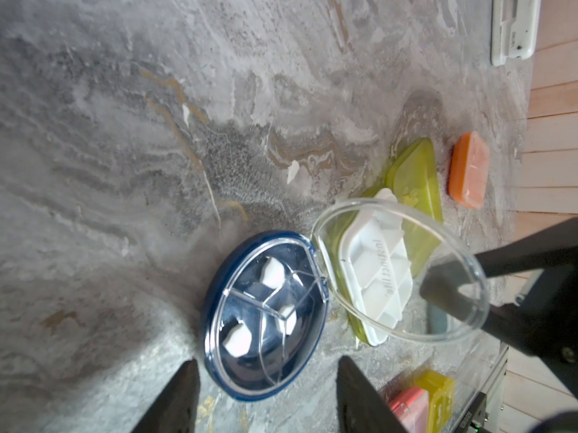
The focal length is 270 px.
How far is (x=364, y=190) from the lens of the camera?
0.638 ft

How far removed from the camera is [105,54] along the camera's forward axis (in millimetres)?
84

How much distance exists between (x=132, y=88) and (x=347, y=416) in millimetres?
122

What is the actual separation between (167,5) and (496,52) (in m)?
0.41

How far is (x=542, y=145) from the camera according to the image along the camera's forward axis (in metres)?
0.61

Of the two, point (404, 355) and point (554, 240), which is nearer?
point (554, 240)

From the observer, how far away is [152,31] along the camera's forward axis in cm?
9.3

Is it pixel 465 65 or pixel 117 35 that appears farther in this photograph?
pixel 465 65

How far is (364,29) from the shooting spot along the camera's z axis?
0.581ft

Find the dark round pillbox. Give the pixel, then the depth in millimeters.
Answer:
(260,315), 126 millimeters

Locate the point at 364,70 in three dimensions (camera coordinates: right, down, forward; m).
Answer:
(0.049, -0.090, 0.182)

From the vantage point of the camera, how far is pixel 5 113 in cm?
6.9

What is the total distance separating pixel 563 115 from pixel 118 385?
820mm

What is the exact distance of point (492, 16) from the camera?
34.8 centimetres

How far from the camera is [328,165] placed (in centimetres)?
16.6

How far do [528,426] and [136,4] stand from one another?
0.96 metres

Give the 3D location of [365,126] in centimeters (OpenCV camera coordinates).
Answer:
(5.1, -5.7, 18.8)

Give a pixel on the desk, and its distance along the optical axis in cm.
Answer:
(57,137), 7.7 cm

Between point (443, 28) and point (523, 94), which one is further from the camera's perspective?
point (523, 94)
